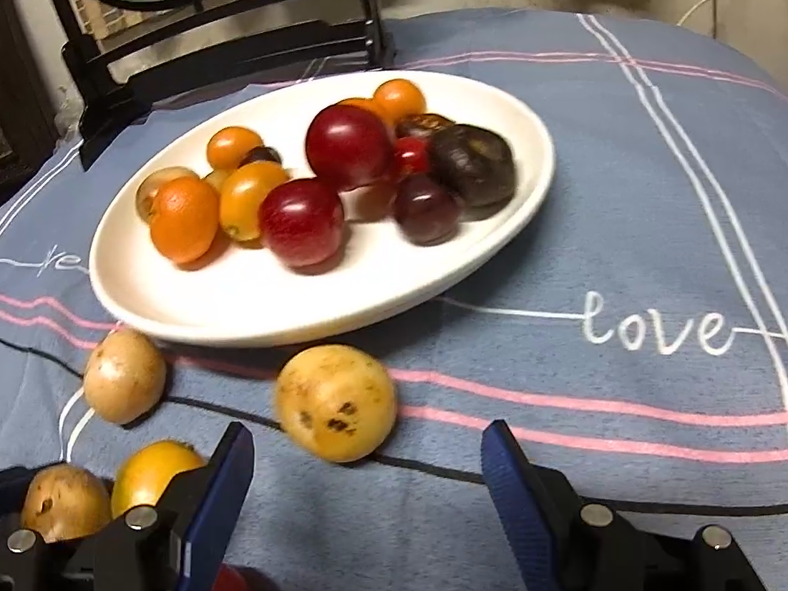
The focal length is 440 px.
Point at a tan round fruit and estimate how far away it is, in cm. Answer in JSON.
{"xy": [333, 394], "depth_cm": 12.8}
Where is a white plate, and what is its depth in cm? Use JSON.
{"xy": [238, 300], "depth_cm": 19.7}
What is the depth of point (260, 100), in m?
0.304
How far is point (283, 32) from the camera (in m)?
0.361
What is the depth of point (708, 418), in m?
0.117
